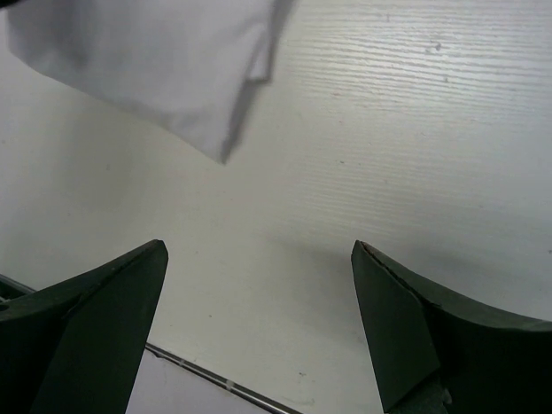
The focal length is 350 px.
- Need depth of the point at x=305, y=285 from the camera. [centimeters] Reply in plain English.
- Its depth is about 30.8 cm.
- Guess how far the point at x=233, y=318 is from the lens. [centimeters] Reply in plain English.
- The point at x=233, y=318 sits about 34.9 cm away.
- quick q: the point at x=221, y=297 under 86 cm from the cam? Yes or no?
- Yes
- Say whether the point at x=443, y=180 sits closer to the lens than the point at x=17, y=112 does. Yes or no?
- Yes
